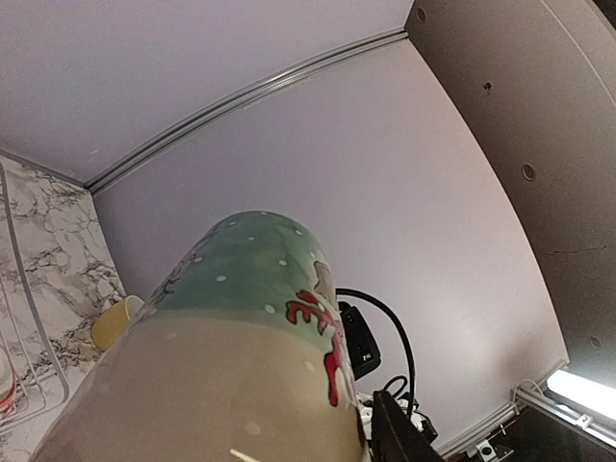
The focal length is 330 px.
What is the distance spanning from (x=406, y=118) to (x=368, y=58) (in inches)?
7.82

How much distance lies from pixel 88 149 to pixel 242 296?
0.724 meters

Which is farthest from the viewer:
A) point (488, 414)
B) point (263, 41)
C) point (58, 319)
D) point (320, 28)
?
point (488, 414)

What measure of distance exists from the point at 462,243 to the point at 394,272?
0.188 meters

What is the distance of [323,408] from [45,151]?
2.386 ft

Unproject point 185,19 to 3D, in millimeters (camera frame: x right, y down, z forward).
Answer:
(-216, -365, 432)

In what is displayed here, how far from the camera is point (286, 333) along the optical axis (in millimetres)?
77

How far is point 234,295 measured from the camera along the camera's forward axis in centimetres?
8.3

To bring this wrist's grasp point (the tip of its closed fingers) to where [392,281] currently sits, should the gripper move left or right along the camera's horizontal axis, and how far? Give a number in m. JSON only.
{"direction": "right", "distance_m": 0.175}

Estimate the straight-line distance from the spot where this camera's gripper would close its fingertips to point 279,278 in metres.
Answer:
0.043

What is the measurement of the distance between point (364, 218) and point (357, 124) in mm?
231

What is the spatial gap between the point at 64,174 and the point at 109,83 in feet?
0.887

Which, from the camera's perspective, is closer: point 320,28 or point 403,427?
point 403,427

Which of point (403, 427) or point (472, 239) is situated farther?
point (472, 239)

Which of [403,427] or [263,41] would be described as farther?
[263,41]

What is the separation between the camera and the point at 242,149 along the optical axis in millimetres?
736

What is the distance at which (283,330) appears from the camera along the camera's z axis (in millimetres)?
77

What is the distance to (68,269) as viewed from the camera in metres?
0.482

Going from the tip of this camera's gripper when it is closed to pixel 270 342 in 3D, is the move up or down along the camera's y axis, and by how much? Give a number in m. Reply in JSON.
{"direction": "up", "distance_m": 0.029}

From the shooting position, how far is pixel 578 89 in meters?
0.540

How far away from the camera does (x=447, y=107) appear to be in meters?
0.756

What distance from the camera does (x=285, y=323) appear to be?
80 mm

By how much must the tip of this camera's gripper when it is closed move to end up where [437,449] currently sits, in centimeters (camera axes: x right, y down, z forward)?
(31.9, 49.6, 58.7)

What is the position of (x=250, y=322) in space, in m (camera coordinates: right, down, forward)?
(-0.015, 0.020, 0.075)

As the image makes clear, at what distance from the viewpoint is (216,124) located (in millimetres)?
740

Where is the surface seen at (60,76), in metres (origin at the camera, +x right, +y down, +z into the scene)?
(-0.412, -0.261, 0.370)

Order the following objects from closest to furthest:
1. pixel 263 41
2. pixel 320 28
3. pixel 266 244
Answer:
pixel 266 244, pixel 263 41, pixel 320 28
